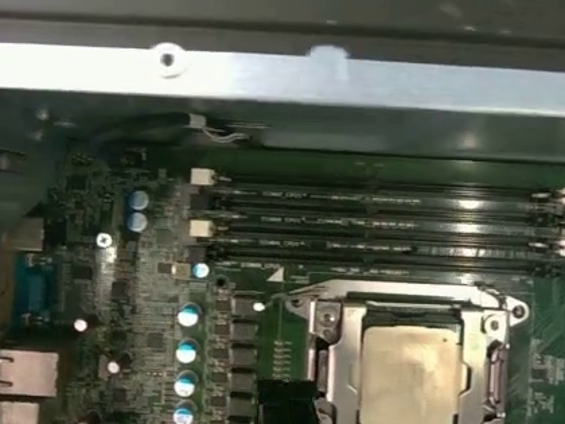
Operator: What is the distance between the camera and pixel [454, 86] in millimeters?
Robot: Around 78 mm.
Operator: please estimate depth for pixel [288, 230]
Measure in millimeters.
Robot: I'd estimate 225 mm.
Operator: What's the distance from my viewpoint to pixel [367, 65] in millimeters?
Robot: The depth is 77 mm.
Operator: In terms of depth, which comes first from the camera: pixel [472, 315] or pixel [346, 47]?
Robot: pixel [346, 47]
